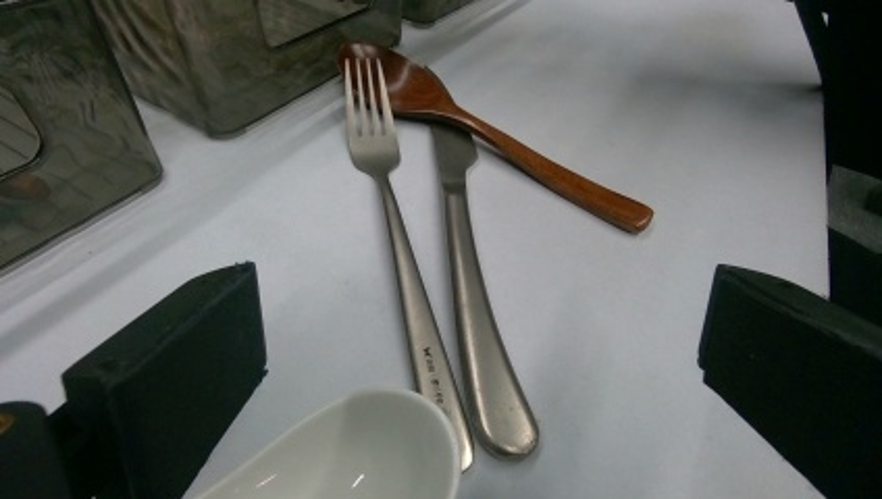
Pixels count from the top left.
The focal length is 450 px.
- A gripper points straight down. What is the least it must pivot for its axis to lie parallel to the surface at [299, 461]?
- 33°
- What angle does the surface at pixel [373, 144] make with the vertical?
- 78°
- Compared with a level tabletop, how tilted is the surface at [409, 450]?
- 40°
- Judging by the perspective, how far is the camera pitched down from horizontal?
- 48°
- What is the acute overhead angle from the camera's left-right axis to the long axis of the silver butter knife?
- 85°
